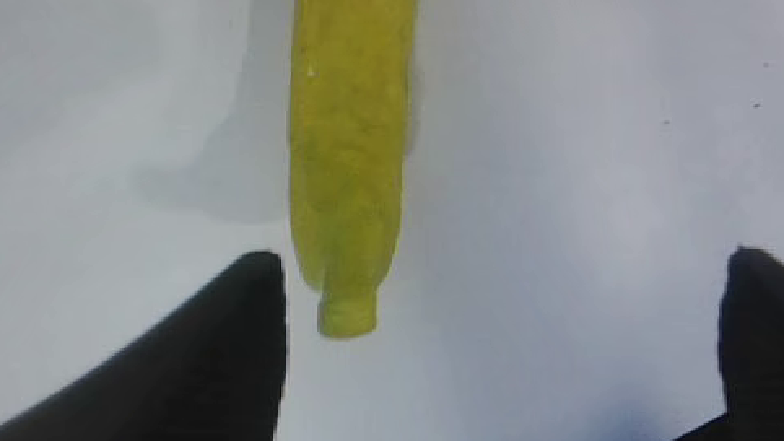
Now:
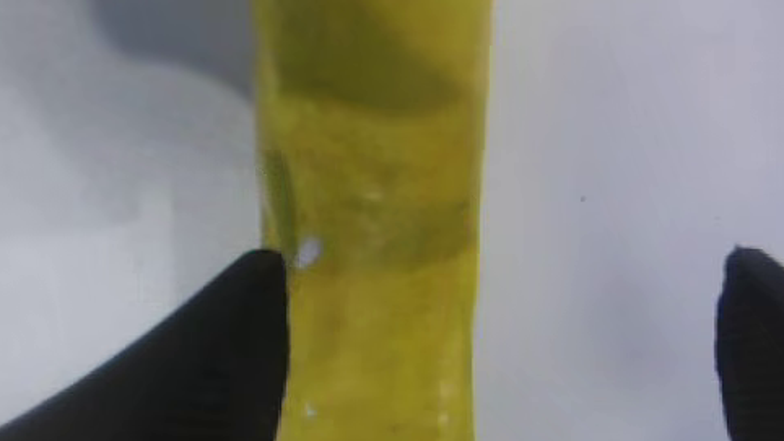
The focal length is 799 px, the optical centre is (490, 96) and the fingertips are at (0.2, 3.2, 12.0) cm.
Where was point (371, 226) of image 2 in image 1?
out of view
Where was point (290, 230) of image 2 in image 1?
out of view
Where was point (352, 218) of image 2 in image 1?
out of view
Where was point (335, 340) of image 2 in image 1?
[328, 31]
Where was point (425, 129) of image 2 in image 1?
out of view
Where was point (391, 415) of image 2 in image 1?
[356, 80]
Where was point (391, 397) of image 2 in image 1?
[356, 69]
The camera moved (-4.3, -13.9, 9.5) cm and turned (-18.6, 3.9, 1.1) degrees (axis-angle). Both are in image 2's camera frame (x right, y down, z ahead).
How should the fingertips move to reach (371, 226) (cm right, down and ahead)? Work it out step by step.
Match in image 1: out of view, so can't triangulate
Estimated depth ≈ 12.7 cm
Right of the camera = (x - centre x) × depth / focal length = (371 - 490) × 12.7 / 799 = -1.9 cm
Down from the camera = (y - centre y) × depth / focal length = (226 - 96) × 12.7 / 799 = 2.1 cm
From the fingertips = (right, down, depth) - fingertips = (-1.9, 2.1, 12.7) - (0.2, 3.2, 12.0) = (-2.1, -1.1, 0.7) cm
Is that point where the fingertips would close? maybe
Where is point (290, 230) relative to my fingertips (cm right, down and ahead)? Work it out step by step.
Match in image 1: out of view, so can't triangulate
Estimated depth ≈ 12.8 cm
Right of the camera = (x - centre x) × depth / focal length = (290 - 490) × 12.8 / 799 = -3.2 cm
Down from the camera = (y - centre y) × depth / focal length = (230 - 96) × 12.8 / 799 = 2.1 cm
From the fingertips = (right, down, depth) - fingertips = (-3.2, 2.1, 12.8) - (0.2, 3.2, 12.0) = (-3.4, -1.1, 0.8) cm
Is that point where the fingertips would close? maybe
